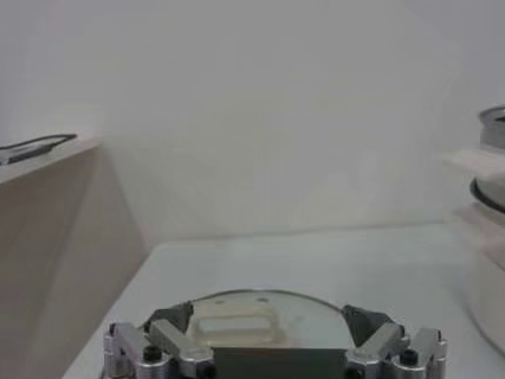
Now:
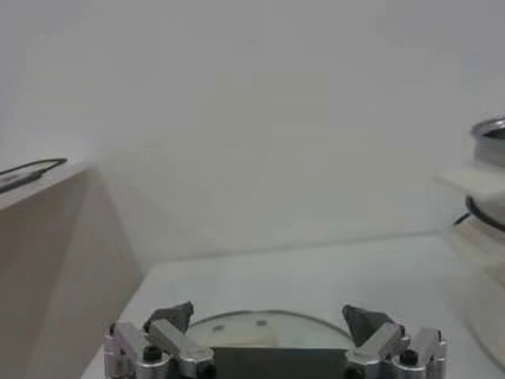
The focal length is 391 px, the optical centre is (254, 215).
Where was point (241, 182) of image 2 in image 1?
[248, 165]
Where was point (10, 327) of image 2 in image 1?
[16, 300]
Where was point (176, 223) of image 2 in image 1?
[182, 203]
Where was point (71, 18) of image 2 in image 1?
out of view
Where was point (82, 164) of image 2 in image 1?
[91, 140]
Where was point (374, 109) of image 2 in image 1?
[383, 96]
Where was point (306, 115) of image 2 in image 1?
[315, 100]
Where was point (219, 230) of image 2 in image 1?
[224, 212]
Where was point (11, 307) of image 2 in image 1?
[17, 280]
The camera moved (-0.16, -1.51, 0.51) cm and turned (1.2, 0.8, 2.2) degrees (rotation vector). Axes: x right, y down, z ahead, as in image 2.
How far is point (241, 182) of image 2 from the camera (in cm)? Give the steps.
Match in image 1: (248, 165)
Lens distortion: small
With the camera's turn undone = (248, 165) rotated by (-1.2, -0.8, -2.2) degrees = (241, 174)
Shift in y = 174 - 182 = -8 px, too small to triangulate
Estimated depth ≈ 67.4 cm
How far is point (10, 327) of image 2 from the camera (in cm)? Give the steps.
Match in image 1: (16, 300)
Lens distortion: small
With the camera's turn undone = (16, 300) rotated by (-1.2, -0.8, -2.2) degrees = (11, 319)
Shift in y = 319 - 327 = -8 px, too small to triangulate
Estimated depth ≈ 78.6 cm
